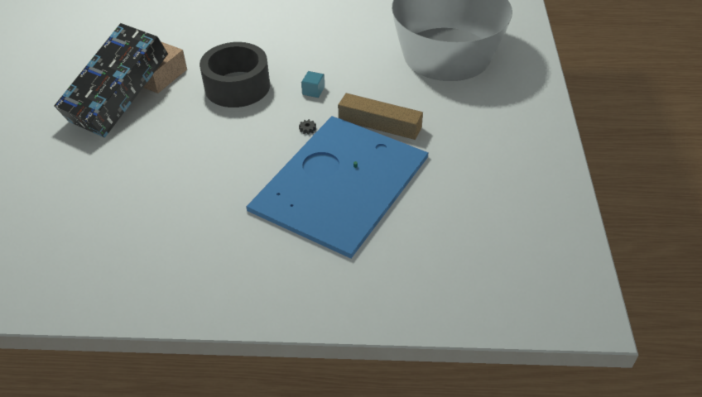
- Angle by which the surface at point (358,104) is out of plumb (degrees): 89 deg
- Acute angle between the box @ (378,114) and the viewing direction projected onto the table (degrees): 67 deg
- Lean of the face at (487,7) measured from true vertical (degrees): 14 deg
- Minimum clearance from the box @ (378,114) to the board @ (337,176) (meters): 0.004 m
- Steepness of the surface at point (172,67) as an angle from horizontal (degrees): 90 deg
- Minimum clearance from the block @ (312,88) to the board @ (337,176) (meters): 0.054 m
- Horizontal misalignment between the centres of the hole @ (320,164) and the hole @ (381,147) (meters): 0.089 m
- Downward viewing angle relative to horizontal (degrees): 47 deg
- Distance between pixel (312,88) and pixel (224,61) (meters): 0.151 m
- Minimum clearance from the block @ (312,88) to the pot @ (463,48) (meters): 0.130 m
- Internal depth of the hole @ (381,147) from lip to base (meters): 0.003 m
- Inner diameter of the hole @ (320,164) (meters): 0.050 m
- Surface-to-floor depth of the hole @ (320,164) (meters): 0.005 m
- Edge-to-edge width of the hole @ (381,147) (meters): 0.016 m
